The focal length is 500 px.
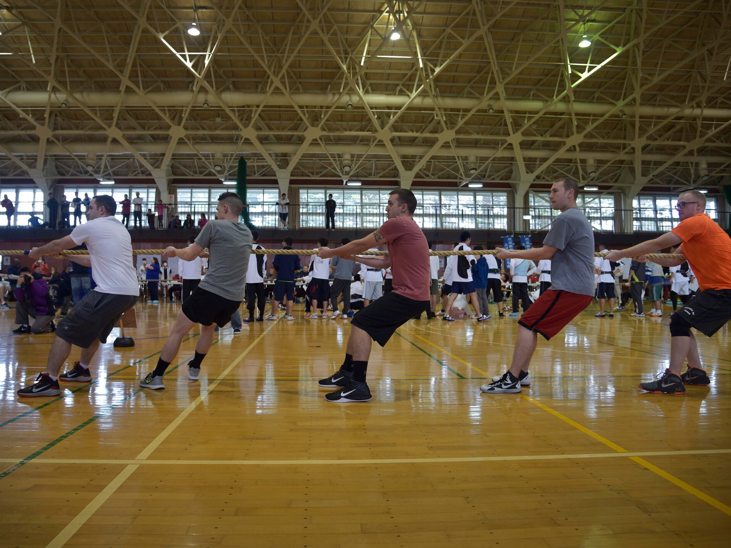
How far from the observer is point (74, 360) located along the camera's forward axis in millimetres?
6341

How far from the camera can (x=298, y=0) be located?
18.3m

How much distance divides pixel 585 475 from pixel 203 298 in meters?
3.27

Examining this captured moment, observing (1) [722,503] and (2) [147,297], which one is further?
(2) [147,297]

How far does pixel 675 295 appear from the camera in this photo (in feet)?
52.4

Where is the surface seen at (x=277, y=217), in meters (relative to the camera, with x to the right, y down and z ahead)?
(-5.61, -3.62, 32.14)

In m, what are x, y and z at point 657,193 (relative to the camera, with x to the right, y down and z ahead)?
(19.42, -5.33, 33.36)

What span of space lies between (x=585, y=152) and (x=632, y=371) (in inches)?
1008

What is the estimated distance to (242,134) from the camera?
24820 millimetres

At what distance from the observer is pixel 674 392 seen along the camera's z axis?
4507 millimetres

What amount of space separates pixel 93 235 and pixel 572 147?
3007cm

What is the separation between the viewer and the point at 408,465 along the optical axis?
2.77m

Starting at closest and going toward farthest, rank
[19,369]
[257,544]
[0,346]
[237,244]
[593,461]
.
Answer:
[257,544] → [593,461] → [237,244] → [19,369] → [0,346]

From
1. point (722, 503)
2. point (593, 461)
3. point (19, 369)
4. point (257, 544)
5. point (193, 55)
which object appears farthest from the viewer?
point (193, 55)

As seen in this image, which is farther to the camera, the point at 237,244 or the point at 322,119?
the point at 322,119

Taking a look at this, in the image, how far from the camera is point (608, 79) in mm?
24677

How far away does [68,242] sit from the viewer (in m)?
4.42

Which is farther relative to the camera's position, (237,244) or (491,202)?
(491,202)

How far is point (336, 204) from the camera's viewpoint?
3016 cm

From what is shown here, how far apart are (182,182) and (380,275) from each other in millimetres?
23800

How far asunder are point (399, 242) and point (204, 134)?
25584 mm

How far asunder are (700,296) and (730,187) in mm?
33250

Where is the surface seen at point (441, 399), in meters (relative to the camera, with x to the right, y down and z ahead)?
(0.65, 1.07, 4.31)
